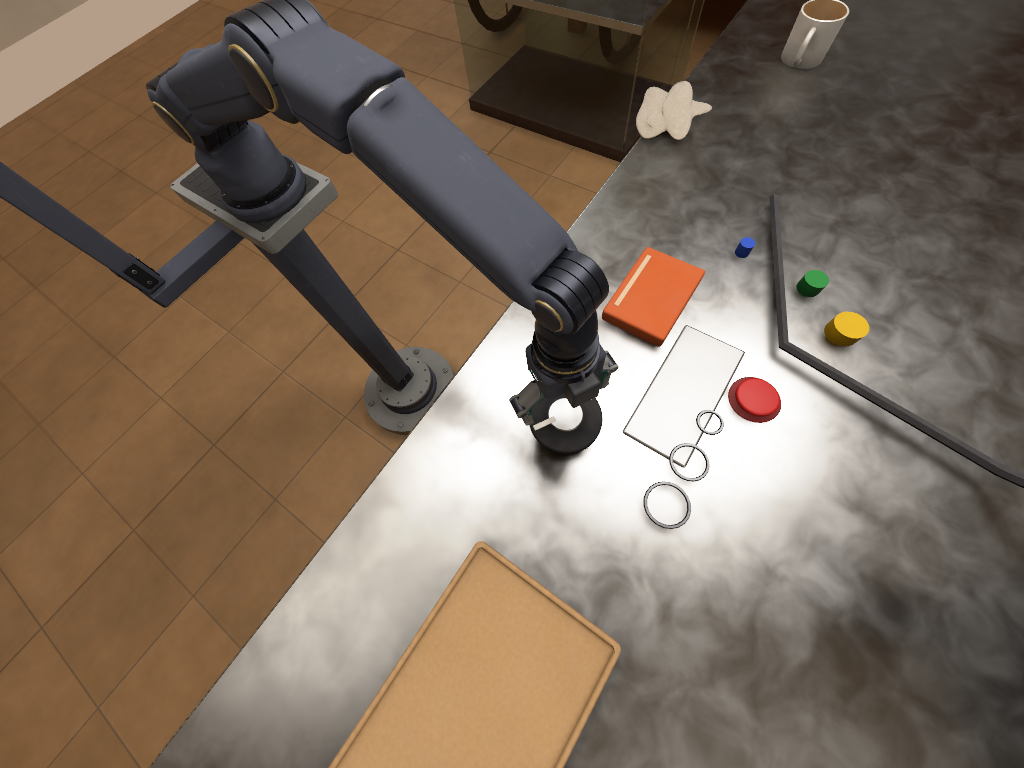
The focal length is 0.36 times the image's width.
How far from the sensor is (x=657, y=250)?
2.400ft

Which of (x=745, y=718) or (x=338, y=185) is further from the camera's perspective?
(x=338, y=185)

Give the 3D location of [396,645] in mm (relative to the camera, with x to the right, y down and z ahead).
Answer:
(-150, 340, 517)

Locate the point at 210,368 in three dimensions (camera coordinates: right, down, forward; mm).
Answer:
(-1311, -67, 1730)

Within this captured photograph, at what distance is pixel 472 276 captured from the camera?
179.6cm

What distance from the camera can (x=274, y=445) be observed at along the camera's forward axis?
1.554 meters

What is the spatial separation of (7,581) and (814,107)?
2849 mm

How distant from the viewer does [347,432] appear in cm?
154.7

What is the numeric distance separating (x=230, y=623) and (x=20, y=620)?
0.780m

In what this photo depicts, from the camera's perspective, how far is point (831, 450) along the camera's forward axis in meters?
0.562

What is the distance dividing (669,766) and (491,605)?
0.256 meters

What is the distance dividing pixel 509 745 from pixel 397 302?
1.614 m

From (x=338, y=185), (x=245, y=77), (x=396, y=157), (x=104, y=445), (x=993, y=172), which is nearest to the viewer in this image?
(x=396, y=157)

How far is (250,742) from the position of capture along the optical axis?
0.490 m

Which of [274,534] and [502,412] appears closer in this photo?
[502,412]

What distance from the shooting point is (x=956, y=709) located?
441mm

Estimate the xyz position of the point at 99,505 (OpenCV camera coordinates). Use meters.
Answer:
(-1.579, 0.465, 1.523)

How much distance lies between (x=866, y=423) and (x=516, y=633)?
1.874ft

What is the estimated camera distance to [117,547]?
1.451 m

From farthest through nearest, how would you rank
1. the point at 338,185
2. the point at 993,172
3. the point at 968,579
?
the point at 338,185 → the point at 993,172 → the point at 968,579

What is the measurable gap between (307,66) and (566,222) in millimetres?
1718

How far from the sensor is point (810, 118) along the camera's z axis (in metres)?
0.831

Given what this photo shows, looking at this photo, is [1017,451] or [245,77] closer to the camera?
[245,77]
